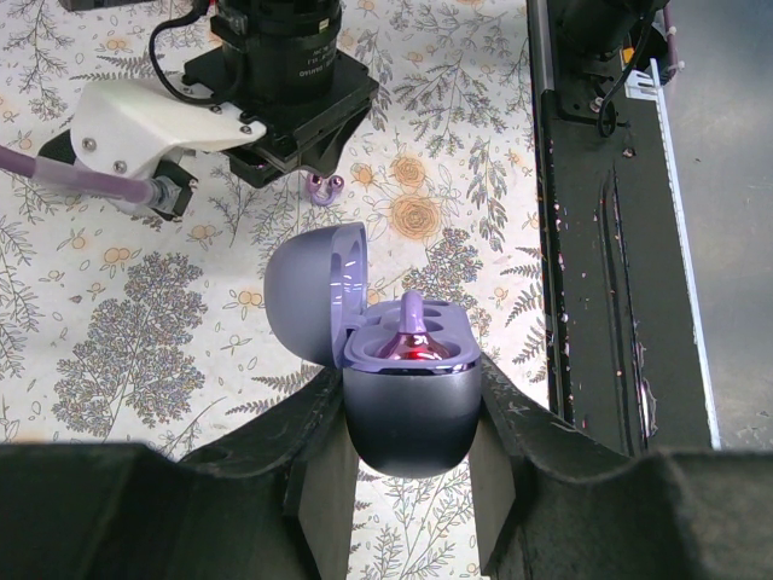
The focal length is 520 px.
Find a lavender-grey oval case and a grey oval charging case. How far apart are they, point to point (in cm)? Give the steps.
Lavender-grey oval case: at (314, 283), depth ≈ 9.5 cm
Grey oval charging case: at (410, 398), depth ≈ 9.3 cm
Offset in the image plane ≈ 2.7 cm
Depth offset = 9.5 - 9.3 = 0.2 cm
Distance = √(offset in the image plane² + depth offset²) = √(2.7² + 0.2²) = 2.7 cm
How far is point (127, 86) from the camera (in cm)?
23.1
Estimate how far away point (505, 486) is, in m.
0.080
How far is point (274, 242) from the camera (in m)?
0.390
